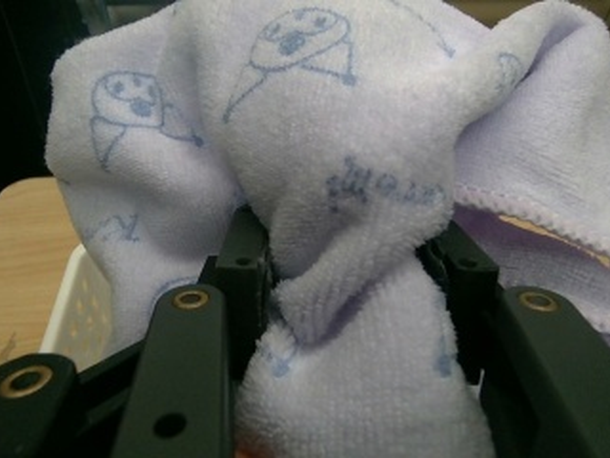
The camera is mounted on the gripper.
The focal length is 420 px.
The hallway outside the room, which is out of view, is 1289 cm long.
### From where this photo was taken, how far away is the cloth at pixel <349, 191>? A rough figure will do.
3 inches

### How far does the point at <601, 155> lie from the point of view of this shot? A rough figure will do.
4 inches

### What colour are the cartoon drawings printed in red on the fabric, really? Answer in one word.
Blue

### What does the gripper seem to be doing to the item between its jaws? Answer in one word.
Grasping

### Please tell me the depth of the point at <12, 291> as seen from the camera. A rough figure will do.
12 inches

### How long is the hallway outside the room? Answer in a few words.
1289 cm long

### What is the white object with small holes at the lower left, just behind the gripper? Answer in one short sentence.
It is a white plastic basket.

